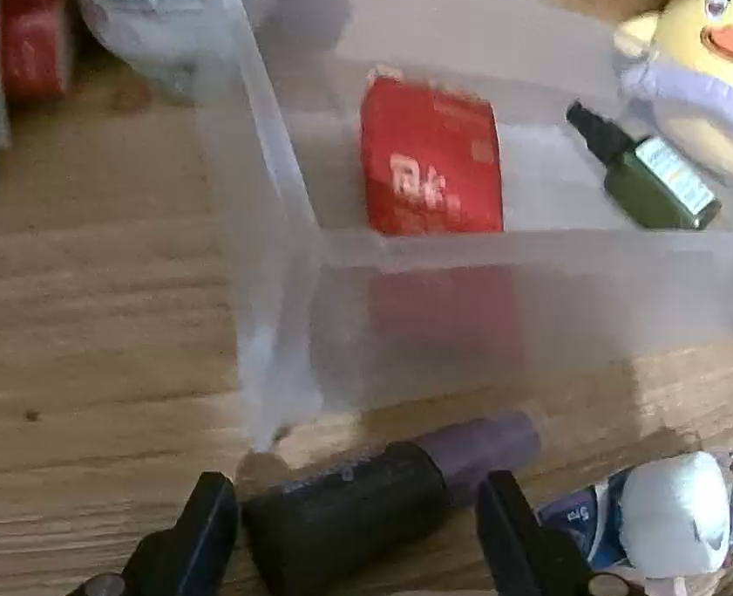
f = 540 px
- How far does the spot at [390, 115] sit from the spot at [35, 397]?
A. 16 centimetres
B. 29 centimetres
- A
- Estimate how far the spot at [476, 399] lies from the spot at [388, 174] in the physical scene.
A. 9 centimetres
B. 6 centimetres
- A
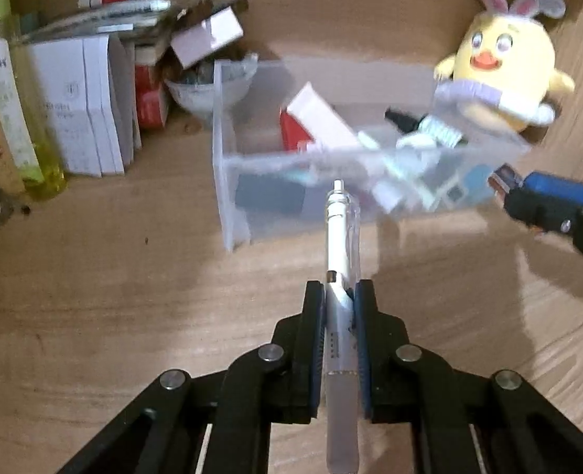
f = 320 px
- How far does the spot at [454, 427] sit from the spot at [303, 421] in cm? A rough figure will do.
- 4 centimetres.
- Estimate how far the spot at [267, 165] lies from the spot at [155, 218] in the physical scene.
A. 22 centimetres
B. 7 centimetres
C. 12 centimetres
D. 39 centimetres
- C
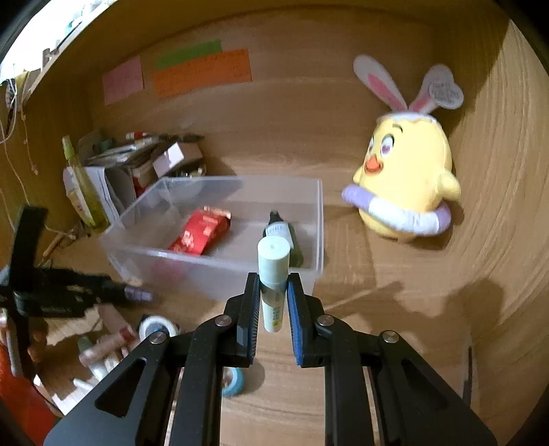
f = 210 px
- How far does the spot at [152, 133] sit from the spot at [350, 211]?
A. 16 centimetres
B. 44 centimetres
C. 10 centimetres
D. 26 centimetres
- B
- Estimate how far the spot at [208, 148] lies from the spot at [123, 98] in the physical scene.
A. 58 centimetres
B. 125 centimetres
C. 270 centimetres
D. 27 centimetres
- D
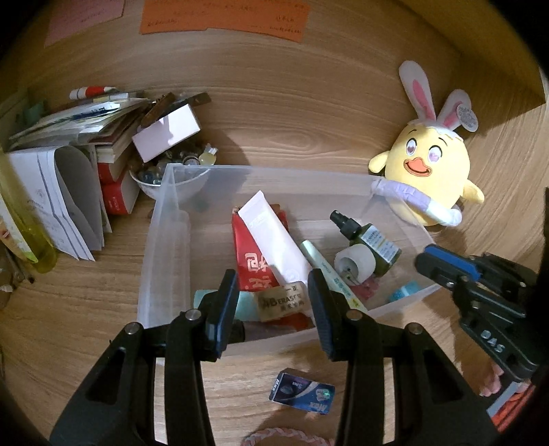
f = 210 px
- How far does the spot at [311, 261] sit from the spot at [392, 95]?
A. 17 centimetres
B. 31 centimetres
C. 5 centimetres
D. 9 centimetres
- B
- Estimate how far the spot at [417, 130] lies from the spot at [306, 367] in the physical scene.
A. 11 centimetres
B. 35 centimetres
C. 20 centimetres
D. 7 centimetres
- B
